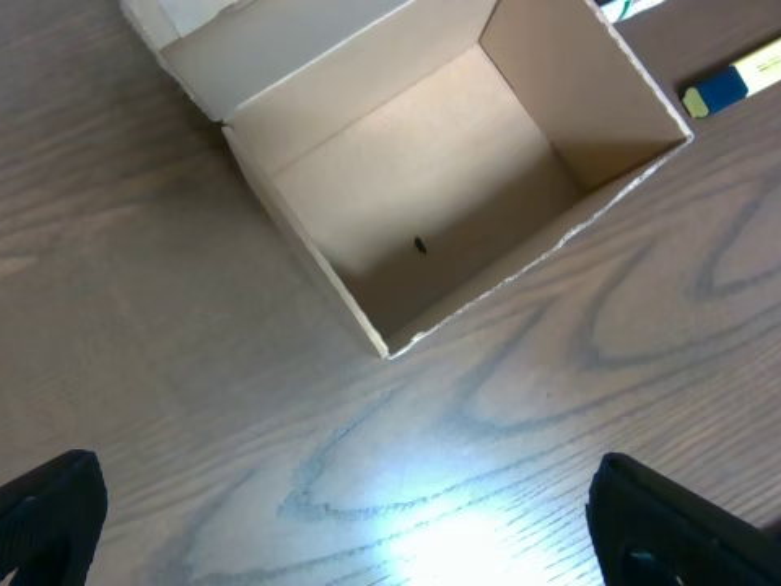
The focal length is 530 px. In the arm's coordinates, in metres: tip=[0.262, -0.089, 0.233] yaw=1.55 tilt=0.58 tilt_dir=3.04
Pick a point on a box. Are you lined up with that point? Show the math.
Box: pixel (445, 124)
Spot straight below the gripper: (319, 394)
Gap right in the picture ≈ 0.082 m
Gap up in the picture ≈ 0.181 m
Picture right, in the arm's axes = (cos(yaw), sin(yaw)) = (cos(1.55), sin(1.55)) = (0.021, 1.000)
Picture up, in the arm's axes = (-sin(yaw), cos(yaw)) = (-1.000, 0.021)
Move = gap right · picture right + gap up · picture up = 0.082 · (0.021, 1.000) + 0.181 · (-1.000, 0.021) = (-0.179, 0.086) m
Goal = tip + move = (0.262, -0.089) + (-0.179, 0.086) = (0.083, -0.003) m
Distance to move = √((-0.179)² + 0.086²) = 0.199 m
Lined up (within 0.02 m)? 0.199 ≥ 0.02, so no
